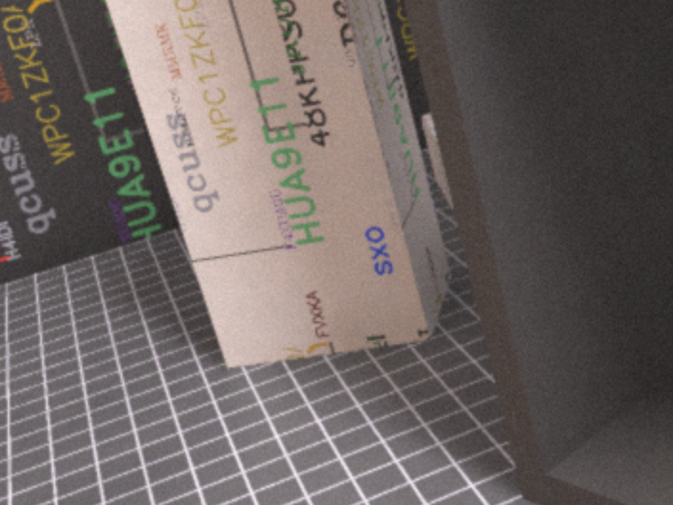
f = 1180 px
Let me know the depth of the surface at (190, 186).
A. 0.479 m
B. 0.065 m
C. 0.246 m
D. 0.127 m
A

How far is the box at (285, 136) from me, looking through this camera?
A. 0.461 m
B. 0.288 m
A

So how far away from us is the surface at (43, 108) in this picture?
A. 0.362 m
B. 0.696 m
B

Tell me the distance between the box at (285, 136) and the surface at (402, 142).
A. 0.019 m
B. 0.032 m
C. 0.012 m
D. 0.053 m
D

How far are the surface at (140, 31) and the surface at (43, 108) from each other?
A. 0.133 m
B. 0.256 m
B

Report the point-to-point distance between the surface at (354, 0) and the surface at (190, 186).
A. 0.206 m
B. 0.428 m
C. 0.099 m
C

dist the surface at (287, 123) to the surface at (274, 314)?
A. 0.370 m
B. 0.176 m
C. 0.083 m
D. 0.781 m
C

